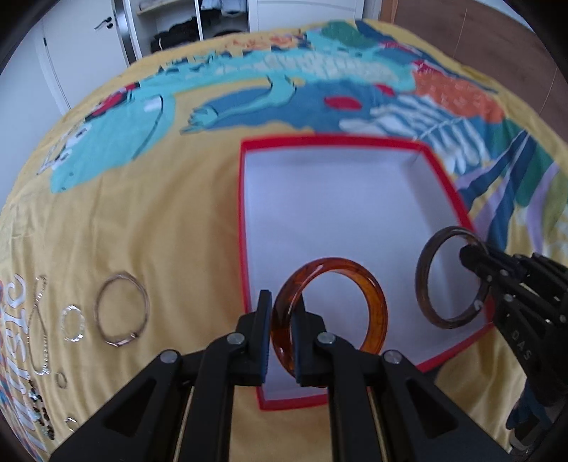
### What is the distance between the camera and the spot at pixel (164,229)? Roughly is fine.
About 18 cm.

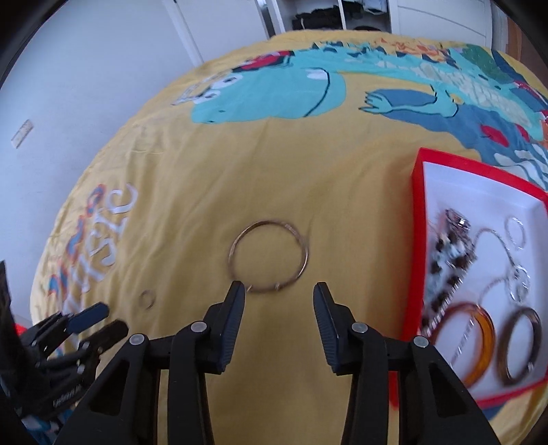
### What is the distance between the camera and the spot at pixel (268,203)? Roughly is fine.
About 20 cm.

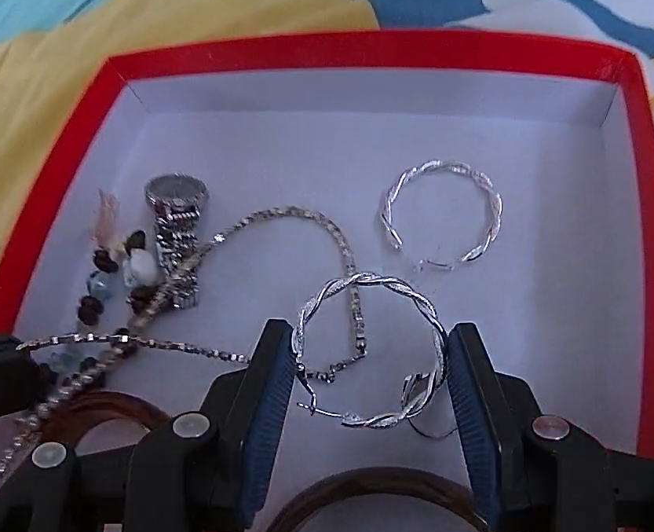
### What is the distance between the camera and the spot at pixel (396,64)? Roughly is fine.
About 15 cm.

